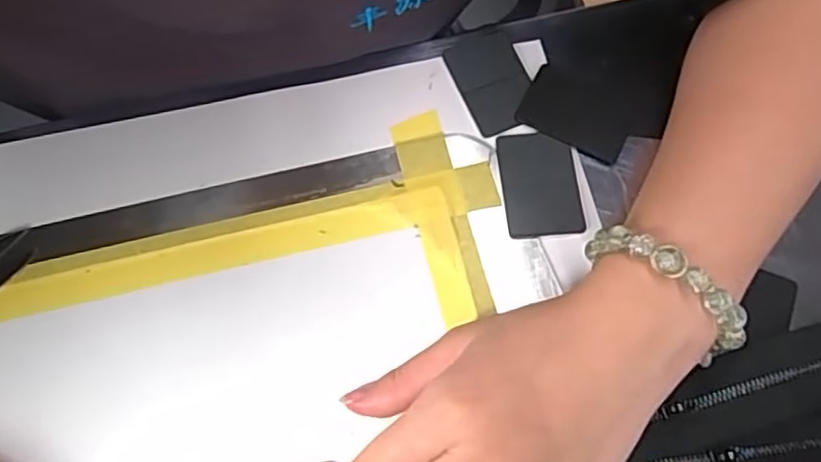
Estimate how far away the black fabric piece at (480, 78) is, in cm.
32.5
